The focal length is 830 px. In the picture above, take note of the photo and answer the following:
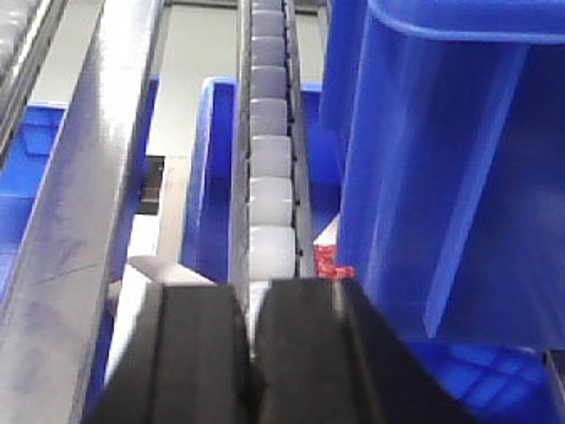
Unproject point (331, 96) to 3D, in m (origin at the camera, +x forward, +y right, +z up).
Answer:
(0.472, 0.028, 0.066)

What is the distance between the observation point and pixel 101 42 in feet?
1.667

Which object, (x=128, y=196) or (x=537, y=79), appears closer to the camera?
(x=537, y=79)

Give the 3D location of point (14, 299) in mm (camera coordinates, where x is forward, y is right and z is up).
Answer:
(327, -105, -34)

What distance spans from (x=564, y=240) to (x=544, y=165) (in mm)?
41

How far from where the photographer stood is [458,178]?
0.920ft

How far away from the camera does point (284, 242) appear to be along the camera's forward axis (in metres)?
0.402

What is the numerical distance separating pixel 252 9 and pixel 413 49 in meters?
0.387

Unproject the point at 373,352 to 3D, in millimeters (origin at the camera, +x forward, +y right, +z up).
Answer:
(93, 10, -15)

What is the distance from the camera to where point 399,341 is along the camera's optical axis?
0.097 metres

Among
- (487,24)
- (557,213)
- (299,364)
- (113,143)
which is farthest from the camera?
(113,143)

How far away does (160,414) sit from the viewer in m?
0.086

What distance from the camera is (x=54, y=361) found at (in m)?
0.300

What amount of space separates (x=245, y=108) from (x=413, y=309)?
0.673 ft

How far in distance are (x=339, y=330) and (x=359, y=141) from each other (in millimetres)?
224

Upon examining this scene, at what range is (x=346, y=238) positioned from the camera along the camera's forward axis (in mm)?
356

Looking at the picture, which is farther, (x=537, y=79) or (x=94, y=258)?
(x=94, y=258)

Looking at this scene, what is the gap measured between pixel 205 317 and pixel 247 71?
1.461 ft

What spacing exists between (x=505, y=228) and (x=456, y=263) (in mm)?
21

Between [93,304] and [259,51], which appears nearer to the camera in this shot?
[93,304]

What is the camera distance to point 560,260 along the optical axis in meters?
0.313

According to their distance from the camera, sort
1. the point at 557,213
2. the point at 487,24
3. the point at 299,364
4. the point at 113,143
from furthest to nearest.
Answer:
the point at 113,143, the point at 557,213, the point at 487,24, the point at 299,364

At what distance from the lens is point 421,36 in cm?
21.8
